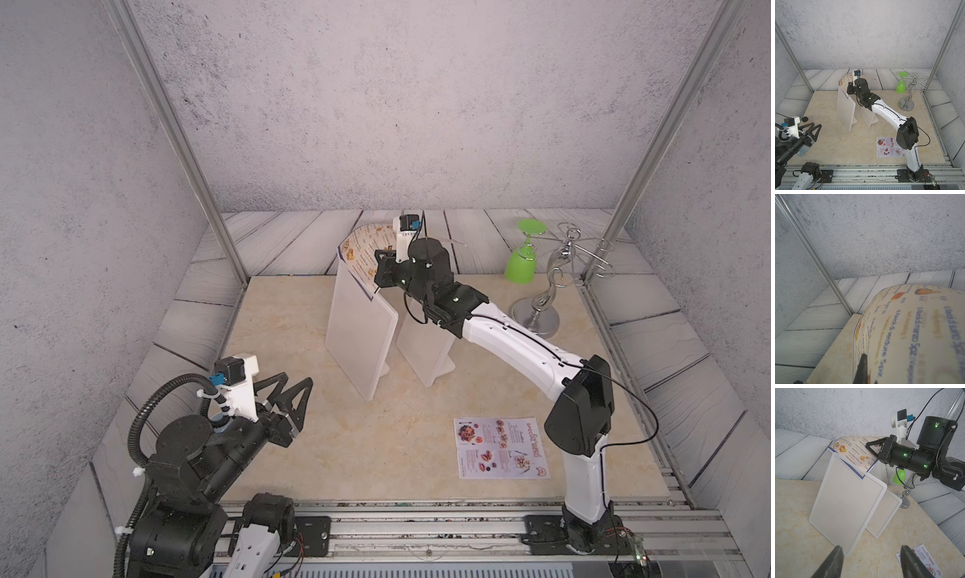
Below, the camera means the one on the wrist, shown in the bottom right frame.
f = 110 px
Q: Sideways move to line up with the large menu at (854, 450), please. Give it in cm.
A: 4.5 to the left
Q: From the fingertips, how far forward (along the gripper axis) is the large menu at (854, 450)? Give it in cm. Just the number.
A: 29.5
